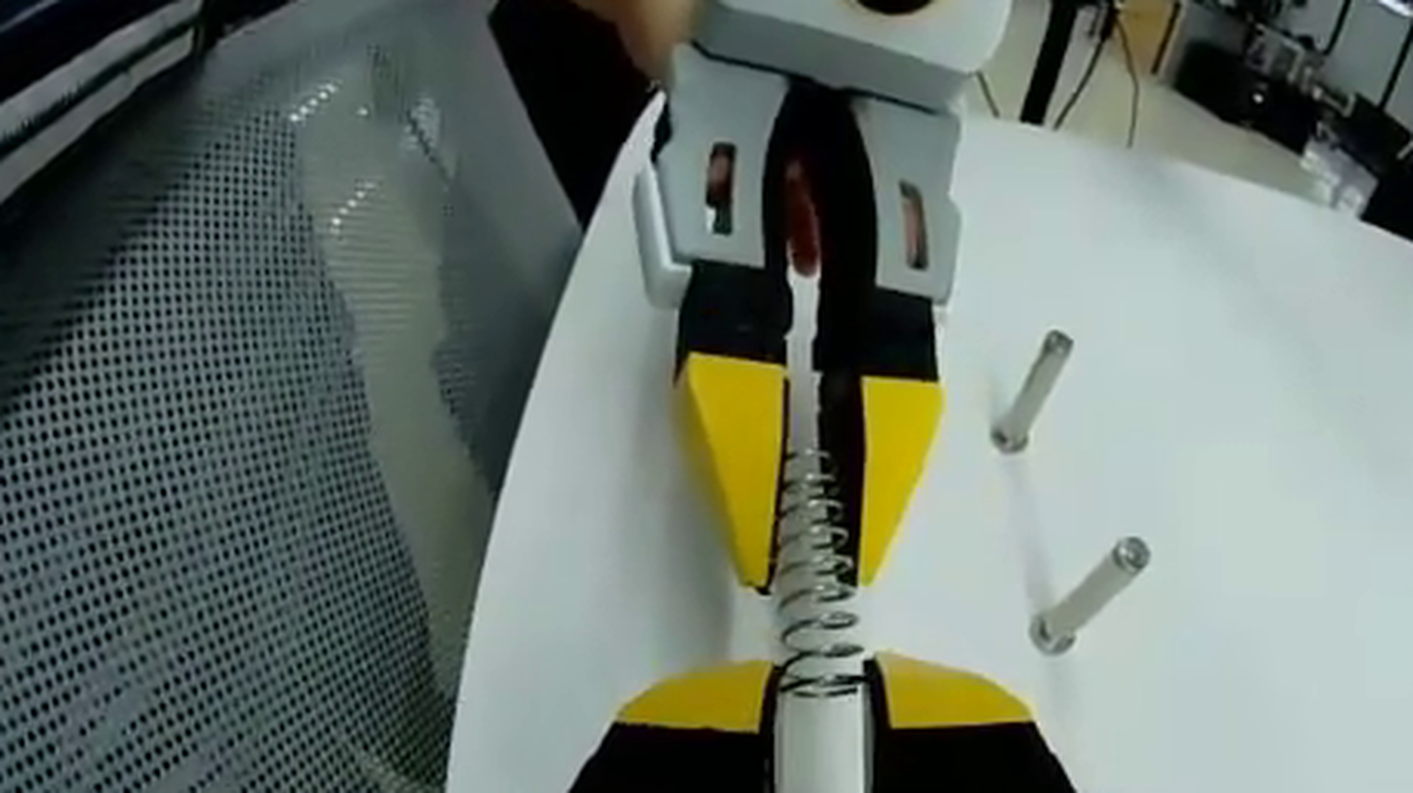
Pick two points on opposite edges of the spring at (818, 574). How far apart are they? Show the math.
Actual size ≈ 1.6 cm
Edge pixels: (775, 578), (851, 571)
Apparent size = sqrt((851 - 775)^2 + (578 - 571)^2) = 76 px
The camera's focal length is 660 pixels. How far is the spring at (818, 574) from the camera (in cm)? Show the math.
Distance = focal length * actual size / apparent size = 660 * 1.6 / 76 = 13.9 cm
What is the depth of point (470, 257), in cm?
26.2
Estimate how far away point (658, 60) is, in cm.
19.0
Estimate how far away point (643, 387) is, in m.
0.27
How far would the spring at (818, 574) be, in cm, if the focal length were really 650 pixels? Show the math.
Distance = focal length * actual size / apparent size = 650 * 1.6 / 76 = 13.7 cm
